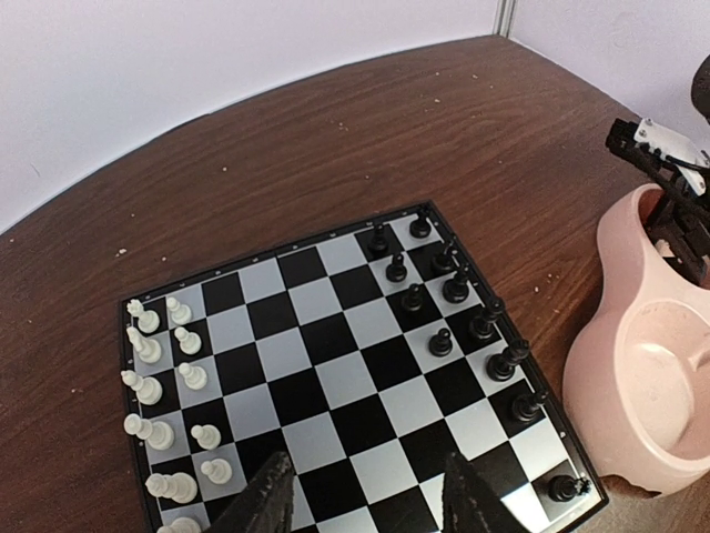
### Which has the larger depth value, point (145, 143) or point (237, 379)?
Point (145, 143).

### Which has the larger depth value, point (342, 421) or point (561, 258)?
Point (561, 258).

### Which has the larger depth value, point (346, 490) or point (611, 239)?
Point (611, 239).

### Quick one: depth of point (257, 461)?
20.2 cm.

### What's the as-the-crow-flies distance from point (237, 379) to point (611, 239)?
32.9 cm.

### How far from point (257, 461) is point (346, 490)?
5.6 cm.

